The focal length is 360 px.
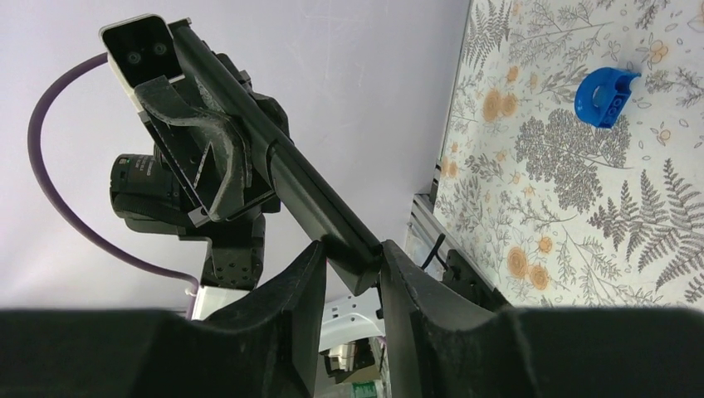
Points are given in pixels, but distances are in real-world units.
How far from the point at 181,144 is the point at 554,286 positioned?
381 millimetres

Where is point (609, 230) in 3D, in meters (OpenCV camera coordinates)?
(0.228, 0.025, 0.319)

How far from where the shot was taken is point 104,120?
0.626 metres

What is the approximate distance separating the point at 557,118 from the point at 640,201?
0.129 metres

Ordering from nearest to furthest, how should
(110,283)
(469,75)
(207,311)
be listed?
(207,311) < (469,75) < (110,283)

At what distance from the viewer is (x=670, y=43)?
27.1cm

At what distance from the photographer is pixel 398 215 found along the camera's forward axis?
2.676 feet

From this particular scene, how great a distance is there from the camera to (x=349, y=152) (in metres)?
0.731

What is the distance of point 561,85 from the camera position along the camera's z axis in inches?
14.82

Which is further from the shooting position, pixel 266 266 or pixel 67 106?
pixel 266 266

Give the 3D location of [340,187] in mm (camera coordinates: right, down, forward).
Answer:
(-31, -32, 760)

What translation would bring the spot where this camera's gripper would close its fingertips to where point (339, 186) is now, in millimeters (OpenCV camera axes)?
(-32, -54, 609)

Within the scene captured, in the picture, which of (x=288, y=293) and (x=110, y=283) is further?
(x=110, y=283)

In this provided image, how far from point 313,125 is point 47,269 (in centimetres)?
61.1

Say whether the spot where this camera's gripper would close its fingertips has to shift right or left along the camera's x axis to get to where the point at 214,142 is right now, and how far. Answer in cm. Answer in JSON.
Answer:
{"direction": "left", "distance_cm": 6.9}

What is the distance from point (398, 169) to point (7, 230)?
0.764 m

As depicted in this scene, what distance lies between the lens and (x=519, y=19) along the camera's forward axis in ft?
1.460

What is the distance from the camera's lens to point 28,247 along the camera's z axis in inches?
27.27

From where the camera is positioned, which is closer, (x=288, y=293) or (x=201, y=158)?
(x=288, y=293)

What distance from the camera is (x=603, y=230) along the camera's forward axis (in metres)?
0.325

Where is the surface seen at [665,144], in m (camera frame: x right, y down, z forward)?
(0.239, -0.045, 0.273)

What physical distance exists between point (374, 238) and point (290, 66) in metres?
0.584

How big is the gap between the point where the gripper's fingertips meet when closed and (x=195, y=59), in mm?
119

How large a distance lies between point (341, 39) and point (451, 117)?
24.0 centimetres

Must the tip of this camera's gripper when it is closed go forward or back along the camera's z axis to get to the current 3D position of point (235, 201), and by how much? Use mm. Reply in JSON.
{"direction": "forward", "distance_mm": 58}

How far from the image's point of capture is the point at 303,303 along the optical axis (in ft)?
0.284

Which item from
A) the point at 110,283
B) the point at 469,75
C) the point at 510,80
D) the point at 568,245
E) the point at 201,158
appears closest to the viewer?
the point at 201,158
